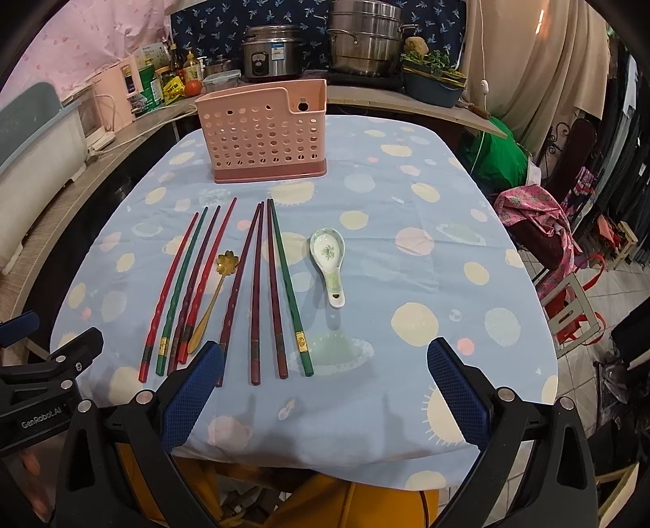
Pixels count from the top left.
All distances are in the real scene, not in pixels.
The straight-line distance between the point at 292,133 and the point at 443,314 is 29.9 centimeters.
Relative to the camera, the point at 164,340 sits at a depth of 20.7 centimeters.
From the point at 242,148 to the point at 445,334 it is 35.6 centimeters.
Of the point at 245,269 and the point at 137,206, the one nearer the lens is the point at 245,269.
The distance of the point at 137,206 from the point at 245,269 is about 28.6 centimeters.
